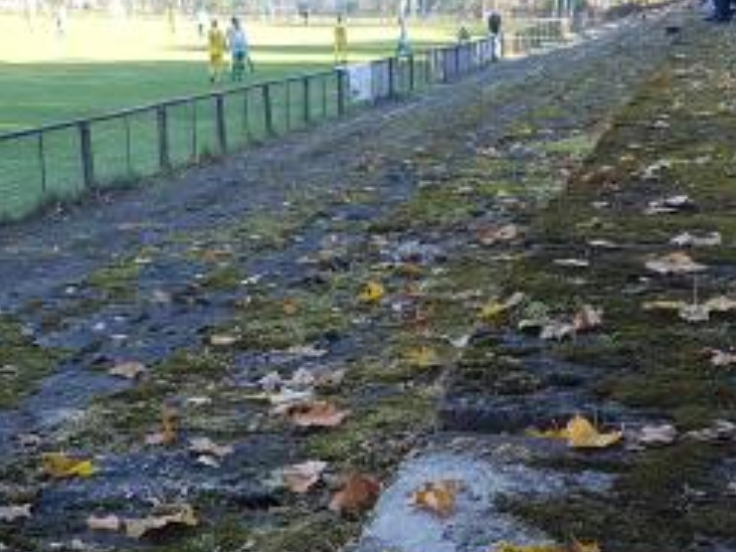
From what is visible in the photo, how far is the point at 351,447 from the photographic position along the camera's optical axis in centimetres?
592

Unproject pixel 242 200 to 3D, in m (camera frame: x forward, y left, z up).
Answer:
(16.57, 1.40, 0.84)

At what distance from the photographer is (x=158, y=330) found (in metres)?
9.46

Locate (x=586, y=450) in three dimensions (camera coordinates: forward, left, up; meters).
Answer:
(3.35, -0.49, -0.39)

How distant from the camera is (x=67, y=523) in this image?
5.39 meters

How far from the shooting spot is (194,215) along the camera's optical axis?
15630mm

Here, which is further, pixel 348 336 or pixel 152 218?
pixel 152 218

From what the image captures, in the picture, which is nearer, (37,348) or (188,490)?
(188,490)

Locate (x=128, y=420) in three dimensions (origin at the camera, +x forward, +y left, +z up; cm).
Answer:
(688, 113, -68)

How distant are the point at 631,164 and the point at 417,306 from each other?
5.80 feet

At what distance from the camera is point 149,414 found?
22.8ft

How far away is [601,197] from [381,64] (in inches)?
1130

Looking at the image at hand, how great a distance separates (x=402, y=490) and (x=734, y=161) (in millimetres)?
4857

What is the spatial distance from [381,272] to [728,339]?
6.34 meters

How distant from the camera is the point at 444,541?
2.88 m

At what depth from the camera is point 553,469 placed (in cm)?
324

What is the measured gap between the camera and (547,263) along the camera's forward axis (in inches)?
209

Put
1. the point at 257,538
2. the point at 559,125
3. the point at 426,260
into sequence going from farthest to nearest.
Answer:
1. the point at 559,125
2. the point at 426,260
3. the point at 257,538

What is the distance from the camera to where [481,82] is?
38.4 metres

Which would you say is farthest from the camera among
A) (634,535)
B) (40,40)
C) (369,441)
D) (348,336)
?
(40,40)

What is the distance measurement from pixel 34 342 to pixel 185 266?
274 cm

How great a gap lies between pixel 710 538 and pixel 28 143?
20.5m

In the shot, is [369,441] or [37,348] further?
[37,348]
